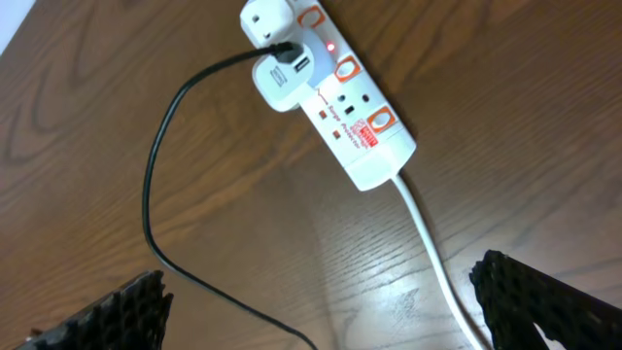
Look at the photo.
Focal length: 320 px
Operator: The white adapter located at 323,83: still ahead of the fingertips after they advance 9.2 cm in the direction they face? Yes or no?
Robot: yes
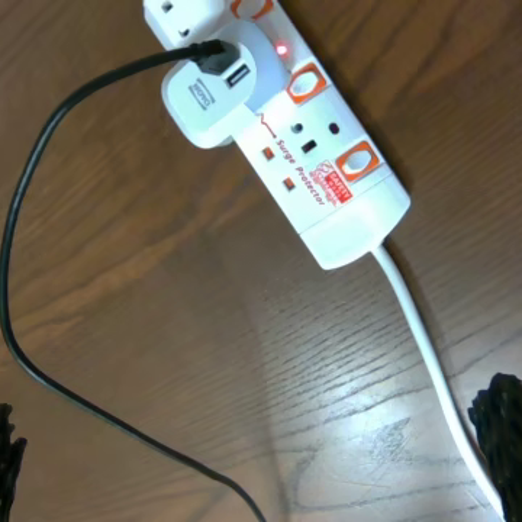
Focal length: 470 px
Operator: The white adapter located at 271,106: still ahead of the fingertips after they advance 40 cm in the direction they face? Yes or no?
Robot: no
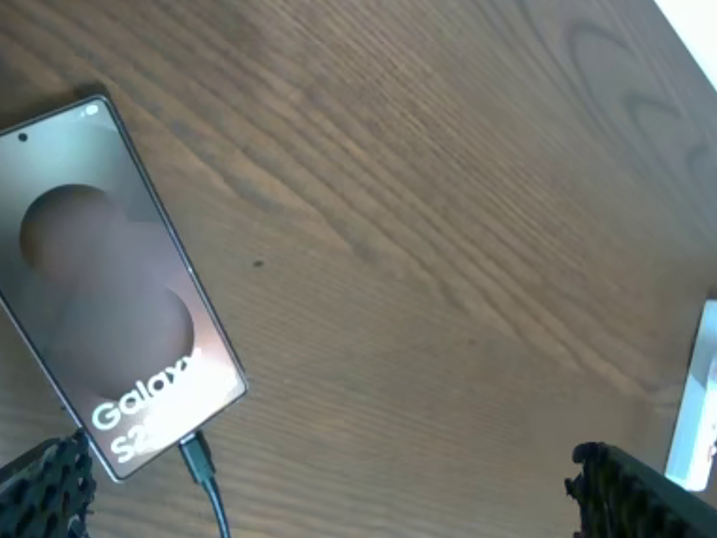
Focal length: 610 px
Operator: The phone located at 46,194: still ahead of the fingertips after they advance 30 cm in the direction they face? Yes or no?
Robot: no
